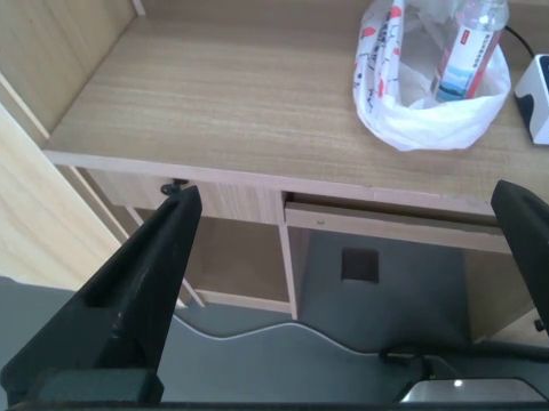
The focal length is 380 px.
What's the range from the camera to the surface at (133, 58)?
Around 622 millimetres.
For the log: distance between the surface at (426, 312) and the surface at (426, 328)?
Around 47 millimetres.
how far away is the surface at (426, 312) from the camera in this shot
Around 1062 millimetres.
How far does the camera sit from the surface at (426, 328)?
Around 1036 millimetres.
